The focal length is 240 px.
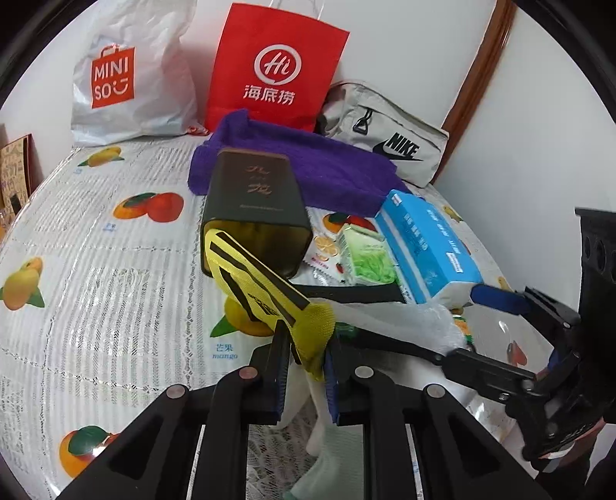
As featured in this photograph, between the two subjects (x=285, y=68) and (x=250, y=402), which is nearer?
(x=250, y=402)

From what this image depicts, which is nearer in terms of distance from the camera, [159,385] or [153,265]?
[159,385]

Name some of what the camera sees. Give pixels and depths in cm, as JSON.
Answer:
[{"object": "dark tin", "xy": [254, 204], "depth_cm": 16.2}]

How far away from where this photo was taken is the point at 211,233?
140 mm

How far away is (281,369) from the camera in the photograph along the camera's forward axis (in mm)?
82

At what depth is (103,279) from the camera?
14.3 cm

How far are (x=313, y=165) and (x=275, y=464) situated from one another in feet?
1.328

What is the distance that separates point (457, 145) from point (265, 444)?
2.998 feet

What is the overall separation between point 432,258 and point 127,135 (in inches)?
18.93

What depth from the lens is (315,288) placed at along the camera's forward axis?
0.207 m

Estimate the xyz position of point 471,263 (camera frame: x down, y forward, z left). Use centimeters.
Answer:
(-0.5, 23.3, -20.1)

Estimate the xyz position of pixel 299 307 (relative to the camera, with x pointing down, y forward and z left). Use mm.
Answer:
(17, 97, 2)

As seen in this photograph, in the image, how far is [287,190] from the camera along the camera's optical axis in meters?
0.186

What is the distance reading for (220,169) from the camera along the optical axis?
18.2cm

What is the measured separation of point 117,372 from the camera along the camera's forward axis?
0.355 ft

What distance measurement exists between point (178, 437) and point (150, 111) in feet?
1.357

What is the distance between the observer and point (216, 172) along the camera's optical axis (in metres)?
0.180

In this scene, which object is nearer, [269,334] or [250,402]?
[250,402]
